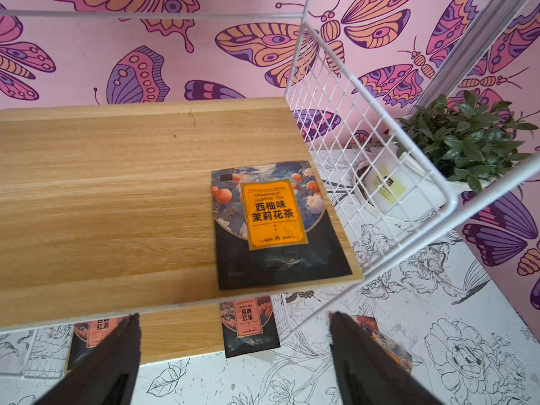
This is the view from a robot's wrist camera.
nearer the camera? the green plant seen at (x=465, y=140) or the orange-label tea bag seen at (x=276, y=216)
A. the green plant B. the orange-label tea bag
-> B. the orange-label tea bag
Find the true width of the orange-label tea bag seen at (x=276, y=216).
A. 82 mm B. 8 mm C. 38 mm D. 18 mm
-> C. 38 mm
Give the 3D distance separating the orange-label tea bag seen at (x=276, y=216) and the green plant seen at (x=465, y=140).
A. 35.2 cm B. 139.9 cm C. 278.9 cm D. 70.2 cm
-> A. 35.2 cm
